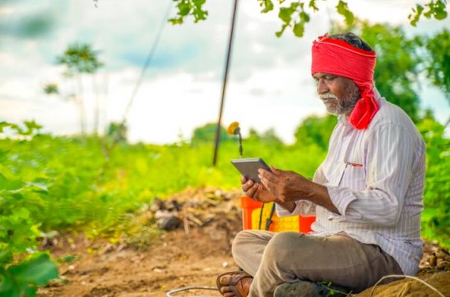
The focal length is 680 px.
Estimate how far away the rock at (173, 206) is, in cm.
732.0
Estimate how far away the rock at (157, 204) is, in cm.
735.5
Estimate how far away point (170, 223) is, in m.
7.00
